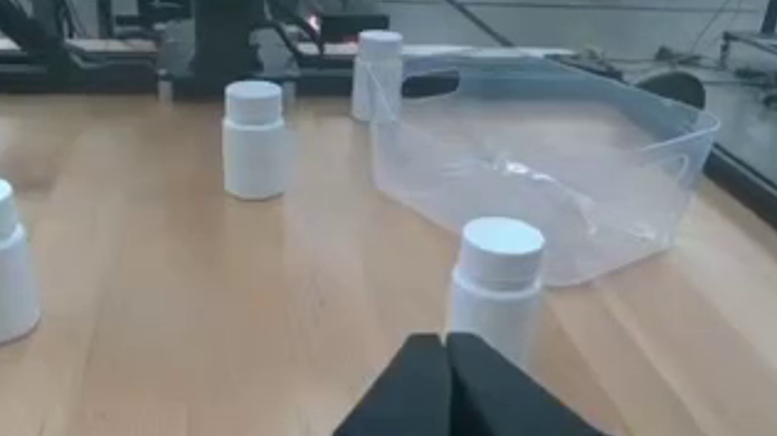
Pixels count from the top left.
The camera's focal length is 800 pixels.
[request] What width must the gripper clear to close on the white cap at (x=501, y=242)?
[reply] 3 cm
[request] camera to the white cap at (x=501, y=242) distance pls
[reply] 34 cm
